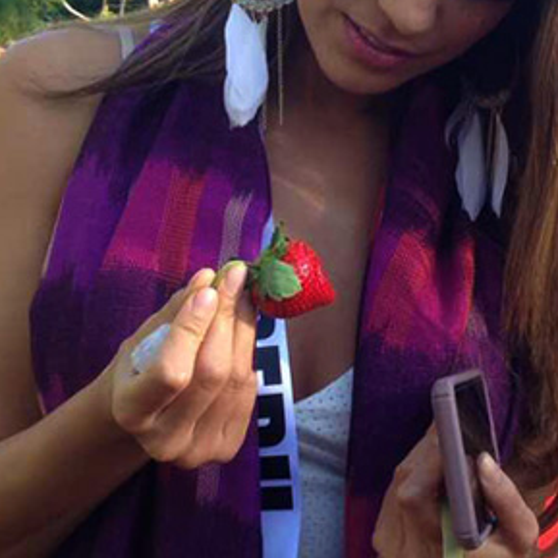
What is the depth value of the dangling earring near (x=251, y=51)?
Answer:
1.30 metres
What is the depth value of the smartphone near (x=464, y=450)?
Answer:
1.17 metres
What is the depth value of the spot at (x=472, y=325)?
Answer:
1.31 metres
What is the depth value of the spot at (x=414, y=157)?
Answer:
1.34 metres
What is the depth value of the spot at (x=389, y=369)?
Answer:
1.25 metres
What is the depth value of the spot at (x=41, y=460)?
Answer:
1.16 metres
